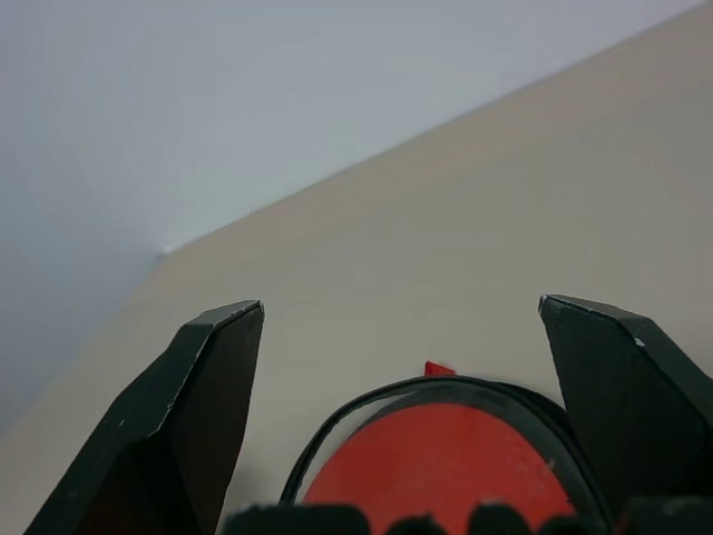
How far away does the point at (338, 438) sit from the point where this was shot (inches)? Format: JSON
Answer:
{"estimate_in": 9.9}
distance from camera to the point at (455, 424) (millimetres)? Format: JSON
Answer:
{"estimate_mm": 212}
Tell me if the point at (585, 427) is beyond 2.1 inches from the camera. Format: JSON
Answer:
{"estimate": true}
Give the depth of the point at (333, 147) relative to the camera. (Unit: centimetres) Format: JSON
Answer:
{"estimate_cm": 67.4}
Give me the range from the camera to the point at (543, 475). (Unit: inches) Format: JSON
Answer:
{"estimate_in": 7.0}
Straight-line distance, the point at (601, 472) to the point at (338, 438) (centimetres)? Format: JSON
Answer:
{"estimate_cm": 19.1}
